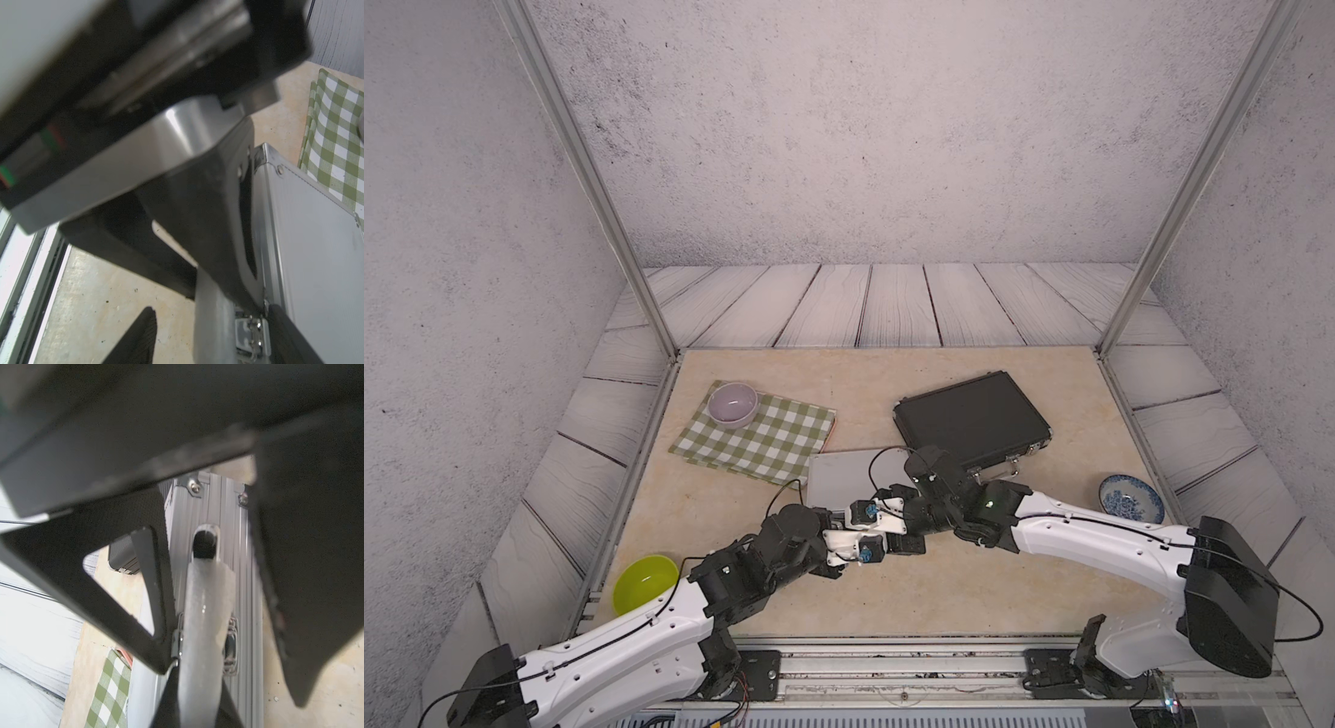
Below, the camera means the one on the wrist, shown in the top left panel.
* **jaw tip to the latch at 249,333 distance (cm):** 2
